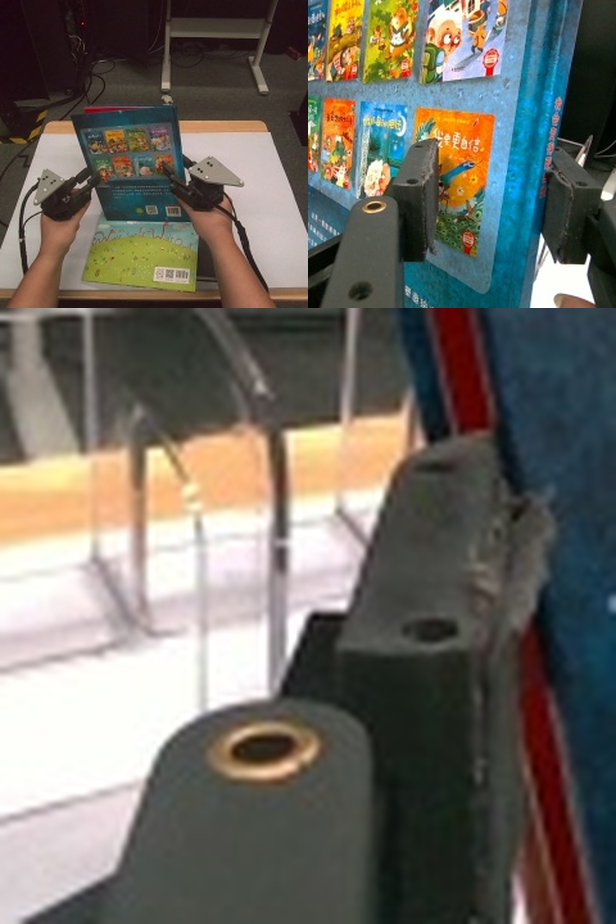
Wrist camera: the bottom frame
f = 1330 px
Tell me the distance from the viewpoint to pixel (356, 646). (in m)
Roughly 0.075 m from the viewpoint.
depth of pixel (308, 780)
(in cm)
6.7 cm from the camera.
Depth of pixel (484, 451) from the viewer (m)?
I'd estimate 0.094 m.
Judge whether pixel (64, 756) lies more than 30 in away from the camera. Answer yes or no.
No
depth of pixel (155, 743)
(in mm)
About 399 mm.
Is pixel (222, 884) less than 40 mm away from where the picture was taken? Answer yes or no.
No
